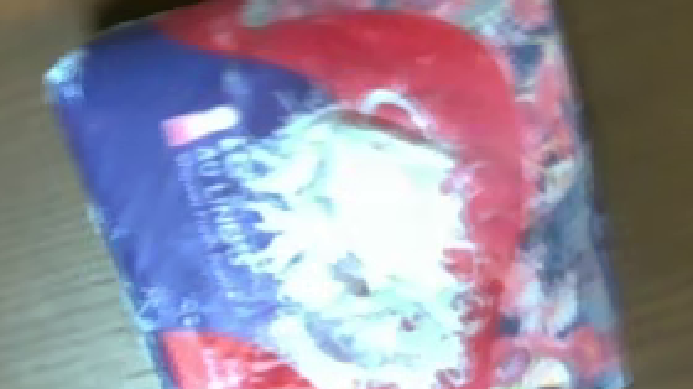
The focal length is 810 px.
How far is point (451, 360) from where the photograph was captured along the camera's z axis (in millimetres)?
198

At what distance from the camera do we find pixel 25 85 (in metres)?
0.232

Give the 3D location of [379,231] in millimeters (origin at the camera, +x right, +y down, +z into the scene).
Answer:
(8, 8, 186)

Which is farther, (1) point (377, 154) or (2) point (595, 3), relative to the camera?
(2) point (595, 3)

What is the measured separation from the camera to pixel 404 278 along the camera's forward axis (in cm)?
19.0

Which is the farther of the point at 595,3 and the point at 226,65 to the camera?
the point at 595,3

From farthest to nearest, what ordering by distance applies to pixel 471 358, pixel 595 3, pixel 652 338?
pixel 652 338
pixel 595 3
pixel 471 358

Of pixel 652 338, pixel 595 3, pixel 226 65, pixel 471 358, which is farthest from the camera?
pixel 652 338

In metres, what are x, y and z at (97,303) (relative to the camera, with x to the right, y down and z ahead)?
(-0.077, 0.034, 0.251)

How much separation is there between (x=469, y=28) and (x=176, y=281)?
87 millimetres

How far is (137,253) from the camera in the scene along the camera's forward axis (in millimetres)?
183

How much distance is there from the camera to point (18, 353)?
252 mm

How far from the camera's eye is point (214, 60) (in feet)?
0.583

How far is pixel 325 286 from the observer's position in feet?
0.613

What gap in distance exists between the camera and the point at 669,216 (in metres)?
0.262

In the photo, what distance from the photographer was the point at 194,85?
17.8cm

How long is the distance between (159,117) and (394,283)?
0.217 ft

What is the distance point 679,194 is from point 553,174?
0.294 ft

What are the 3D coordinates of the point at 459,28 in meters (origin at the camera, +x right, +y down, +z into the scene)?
(0.025, -0.038, 0.180)

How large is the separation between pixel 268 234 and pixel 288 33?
0.148 ft
